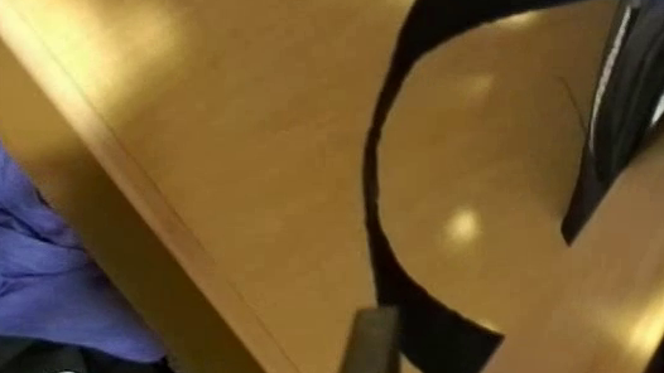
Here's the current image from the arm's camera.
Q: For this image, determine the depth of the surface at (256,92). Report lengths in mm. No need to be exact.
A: 465 mm
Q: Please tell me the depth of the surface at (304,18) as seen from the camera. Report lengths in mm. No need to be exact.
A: 448 mm
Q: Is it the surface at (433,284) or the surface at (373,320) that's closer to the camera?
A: the surface at (373,320)
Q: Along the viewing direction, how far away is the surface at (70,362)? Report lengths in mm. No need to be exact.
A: 761 mm
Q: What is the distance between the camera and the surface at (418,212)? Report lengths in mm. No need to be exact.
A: 473 mm
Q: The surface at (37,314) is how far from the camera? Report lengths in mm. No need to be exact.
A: 734 mm
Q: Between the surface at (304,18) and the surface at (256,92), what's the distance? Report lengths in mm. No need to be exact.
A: 44 mm
